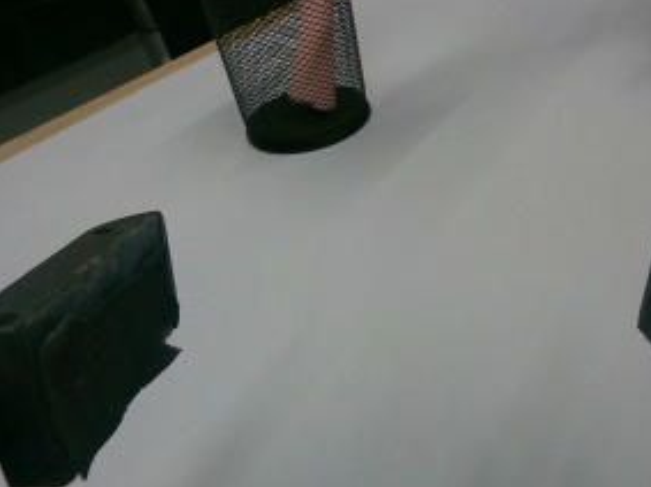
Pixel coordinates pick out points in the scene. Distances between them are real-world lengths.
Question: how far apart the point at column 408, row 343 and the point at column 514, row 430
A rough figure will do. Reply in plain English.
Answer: The point at column 408, row 343 and the point at column 514, row 430 are 2 in apart.

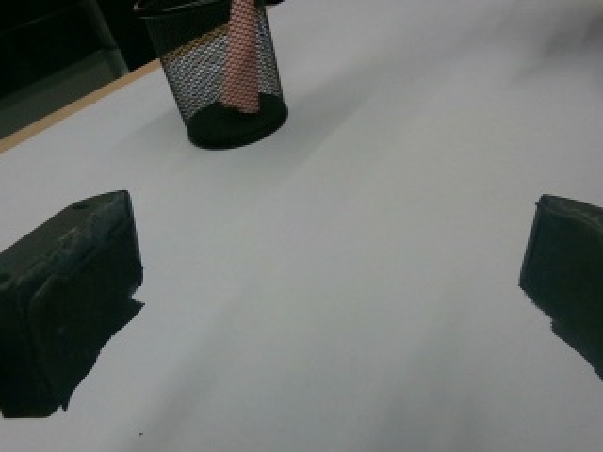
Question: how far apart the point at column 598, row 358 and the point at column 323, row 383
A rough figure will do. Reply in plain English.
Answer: The point at column 598, row 358 and the point at column 323, row 383 are 4 in apart.

